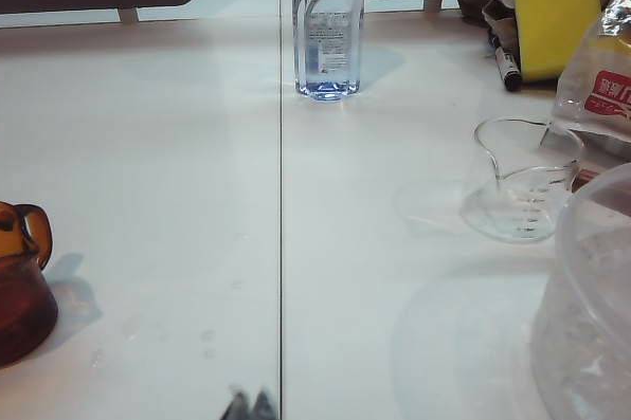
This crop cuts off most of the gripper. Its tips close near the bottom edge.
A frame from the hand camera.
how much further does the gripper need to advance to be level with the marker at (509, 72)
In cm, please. Approximately 39.3 cm
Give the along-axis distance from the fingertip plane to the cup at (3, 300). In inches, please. Approximately 4.0 in
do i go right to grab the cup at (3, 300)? No
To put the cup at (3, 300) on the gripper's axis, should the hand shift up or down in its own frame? Down
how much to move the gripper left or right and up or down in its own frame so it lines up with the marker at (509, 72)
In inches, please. 7.7 in right, 1.6 in down
